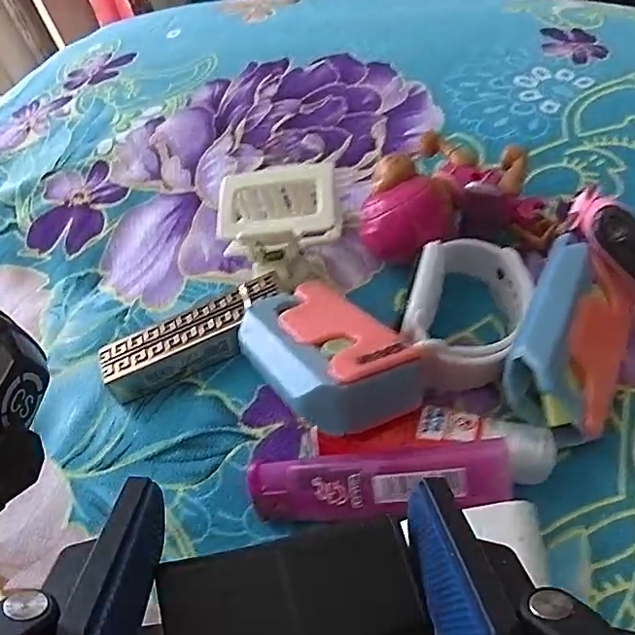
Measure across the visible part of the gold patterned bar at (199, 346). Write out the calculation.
True size ≈ 2.4 cm
Endpoints: (183, 313), (208, 366)
Apparent size = √((208 - 183)² + (366 - 313)²) = 59 px
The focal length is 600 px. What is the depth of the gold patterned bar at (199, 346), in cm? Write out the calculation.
Depth = focal length × true size / apparent size = 600 × 2.4 / 59 = 24.4 cm
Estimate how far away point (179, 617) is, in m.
0.10
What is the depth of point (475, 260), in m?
0.22
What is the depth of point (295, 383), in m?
0.18
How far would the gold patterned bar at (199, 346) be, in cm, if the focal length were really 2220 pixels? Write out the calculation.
Depth = focal length × true size / apparent size = 2220 × 2.4 / 59 = 90.3 cm
